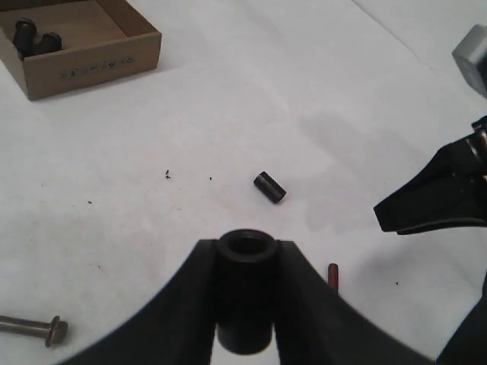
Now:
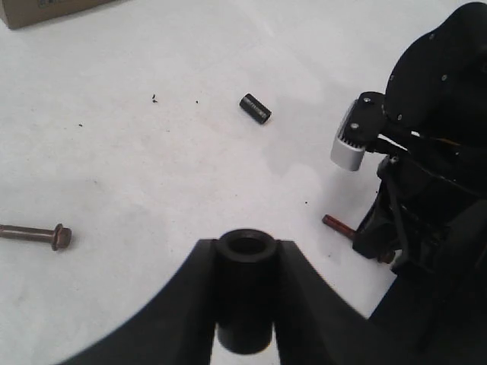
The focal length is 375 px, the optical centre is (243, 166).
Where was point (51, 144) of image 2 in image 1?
[56, 222]
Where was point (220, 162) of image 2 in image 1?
hidden
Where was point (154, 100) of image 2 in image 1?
[167, 176]
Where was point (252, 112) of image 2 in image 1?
[266, 192]
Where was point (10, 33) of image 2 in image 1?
[29, 104]
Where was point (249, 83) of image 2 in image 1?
[264, 161]
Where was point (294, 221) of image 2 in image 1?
hidden
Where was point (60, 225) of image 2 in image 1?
[57, 318]
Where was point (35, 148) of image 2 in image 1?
[39, 226]
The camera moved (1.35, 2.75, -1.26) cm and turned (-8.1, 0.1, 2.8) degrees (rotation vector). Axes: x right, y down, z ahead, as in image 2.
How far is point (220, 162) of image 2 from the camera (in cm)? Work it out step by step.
In image 1: hidden, so can't triangulate
Depth: about 36.2 cm
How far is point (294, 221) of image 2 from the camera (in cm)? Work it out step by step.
In image 1: hidden, so can't triangulate
Depth: about 35.4 cm
